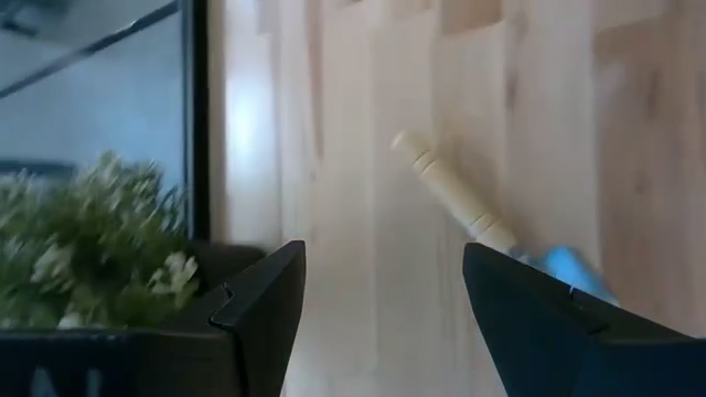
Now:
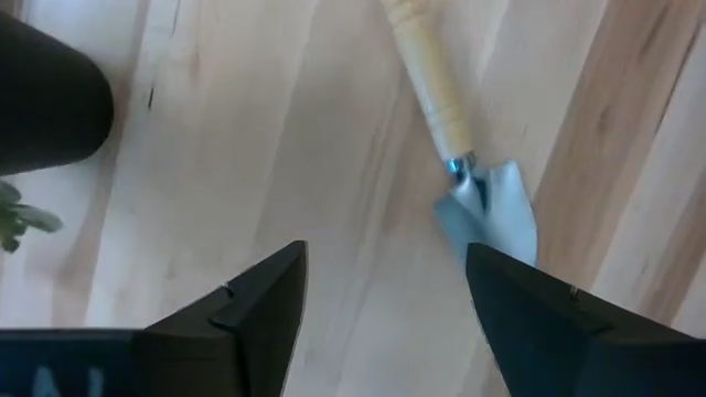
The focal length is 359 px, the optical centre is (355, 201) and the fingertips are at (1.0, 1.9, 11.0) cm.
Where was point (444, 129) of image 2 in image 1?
[485, 233]
